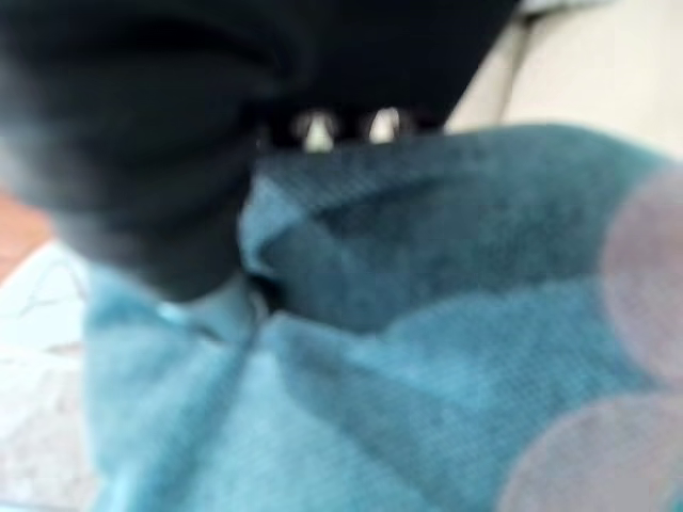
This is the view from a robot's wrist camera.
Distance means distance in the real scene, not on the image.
<question>Quick check: how far is the spot at [115, 347] from the spot at [361, 22]?</question>
<answer>The distance separating the spot at [115, 347] and the spot at [361, 22] is roughly 4.4 inches.</answer>
<question>does the spot at [529, 408] sit closer to the lens than the spot at [361, 22] does
Reply YES or NO.</question>
<answer>NO</answer>
<question>How much distance separates the camera from the spot at [115, 347]?</question>
<answer>From where the picture was taken, the spot at [115, 347] is about 4.3 inches away.</answer>
<question>Estimate how far from the lens the spot at [669, 319] is.</question>
<answer>Along the camera's viewing axis, the spot at [669, 319] is 3.3 inches out.</answer>
<question>What distance is there between the spot at [662, 285] and the spot at [589, 310]?</question>
<answer>A straight line from the spot at [662, 285] to the spot at [589, 310] would be 0.7 inches long.</answer>
<question>What depth would a depth sensor at the camera report for the spot at [544, 333]?</question>
<answer>The z-distance from the camera to the spot at [544, 333] is 3.5 inches.</answer>
<question>What depth would a depth sensor at the camera report for the spot at [662, 285]?</question>
<answer>The spot at [662, 285] sits 3.4 inches from the camera.</answer>
<question>Give me the depth of the spot at [589, 310].</question>
<answer>The spot at [589, 310] appears at a camera distance of 3.5 inches.</answer>
